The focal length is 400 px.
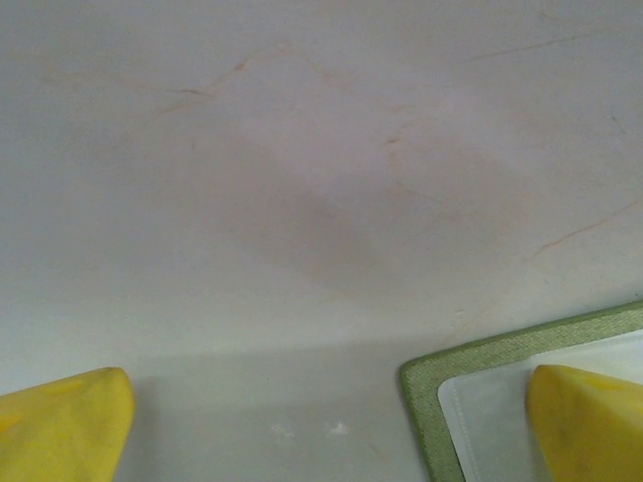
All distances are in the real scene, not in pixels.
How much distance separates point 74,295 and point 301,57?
3.46 inches

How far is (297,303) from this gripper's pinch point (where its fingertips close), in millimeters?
22

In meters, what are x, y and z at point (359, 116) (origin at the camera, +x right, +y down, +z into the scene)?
(0.009, -0.030, 0.097)

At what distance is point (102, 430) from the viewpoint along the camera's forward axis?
0.274 feet

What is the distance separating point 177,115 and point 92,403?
0.228 feet

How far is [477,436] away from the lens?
0.100m

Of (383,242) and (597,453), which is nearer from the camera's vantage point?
(597,453)

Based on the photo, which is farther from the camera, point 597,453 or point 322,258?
point 322,258

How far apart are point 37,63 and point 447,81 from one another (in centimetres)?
10.6

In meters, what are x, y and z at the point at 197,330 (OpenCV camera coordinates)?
(-0.033, 0.024, 0.105)

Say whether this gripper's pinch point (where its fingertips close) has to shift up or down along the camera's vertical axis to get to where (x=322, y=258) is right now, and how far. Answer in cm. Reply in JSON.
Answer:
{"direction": "up", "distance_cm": 3.0}

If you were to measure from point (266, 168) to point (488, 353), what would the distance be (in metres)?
0.073

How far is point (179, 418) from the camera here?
4.22 inches

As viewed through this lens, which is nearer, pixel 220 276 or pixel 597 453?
pixel 597 453

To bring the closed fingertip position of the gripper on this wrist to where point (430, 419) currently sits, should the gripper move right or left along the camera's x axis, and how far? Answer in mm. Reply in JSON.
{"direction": "right", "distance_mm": 26}

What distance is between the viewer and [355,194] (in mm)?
99

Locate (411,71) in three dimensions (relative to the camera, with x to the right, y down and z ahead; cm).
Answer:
(2.2, -4.1, 9.6)

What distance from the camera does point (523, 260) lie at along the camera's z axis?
0.096 m

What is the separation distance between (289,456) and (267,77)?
0.099 m

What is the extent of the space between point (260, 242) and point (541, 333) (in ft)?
0.241

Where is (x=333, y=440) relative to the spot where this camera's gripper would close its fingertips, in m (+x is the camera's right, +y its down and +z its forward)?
(0.001, 0.018, 0.010)

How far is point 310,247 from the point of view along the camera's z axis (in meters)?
0.101

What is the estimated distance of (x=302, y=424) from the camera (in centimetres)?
10.4

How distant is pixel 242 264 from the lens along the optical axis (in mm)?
103

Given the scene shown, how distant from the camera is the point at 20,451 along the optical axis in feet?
0.205
